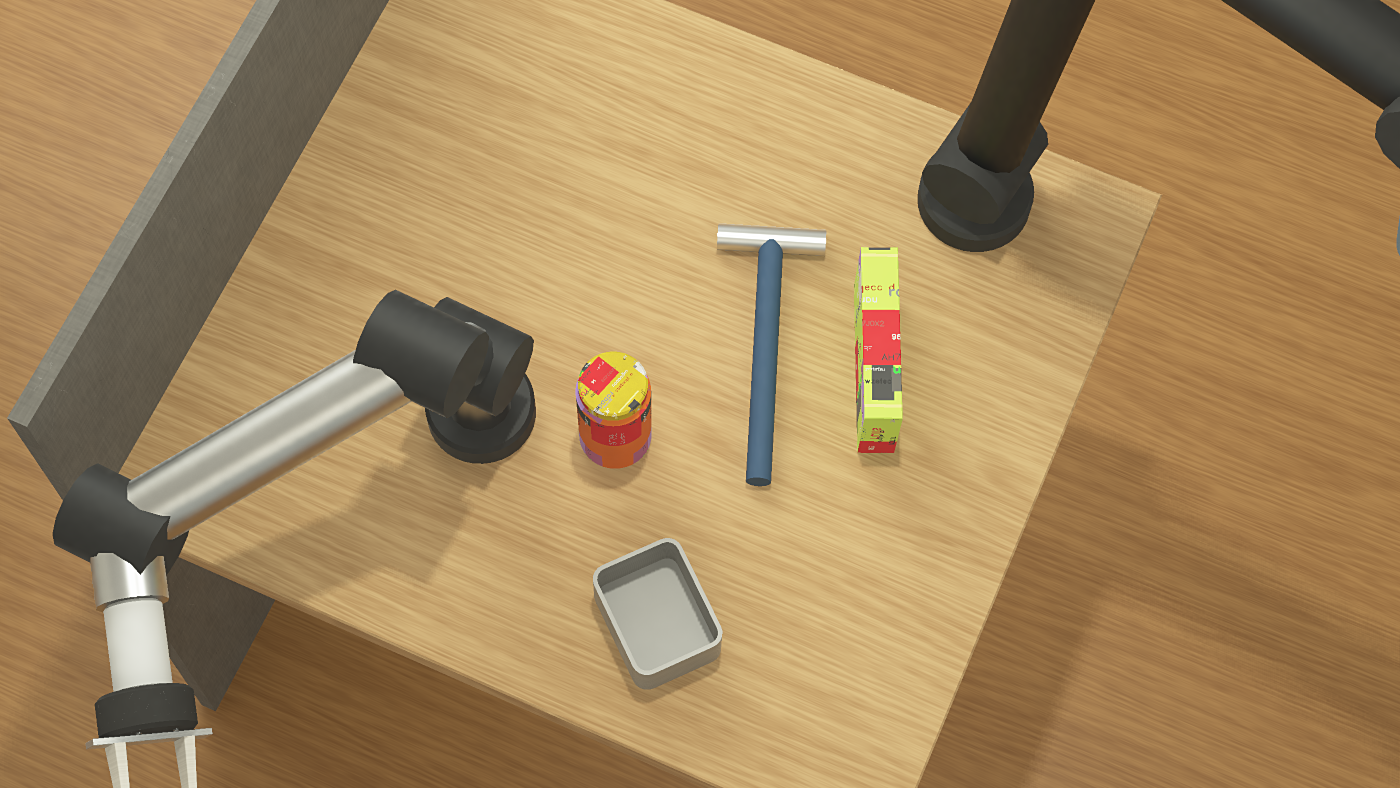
> How far does the box near (877,350) lie from the point of view of this shot?
The distance from the camera to the box near (877,350) is 2.32 m.
> How far does the jar near (614,410) lie from the point of view of this shot?
The distance from the camera to the jar near (614,410) is 2.25 m.
> How far does the hammer near (766,326) lie from the point of view of this shot?
The distance from the camera to the hammer near (766,326) is 2.41 m.
> How far does the bin near (657,613) lie from the point of view of this shot?
The distance from the camera to the bin near (657,613) is 2.32 m.
> How far does the spot at (106,763) lie from the point of view of this shot?
The distance from the camera to the spot at (106,763) is 2.98 m.
> How far does the spot at (526,388) lie from the point of view of this shot?
The distance from the camera to the spot at (526,388) is 2.37 m.
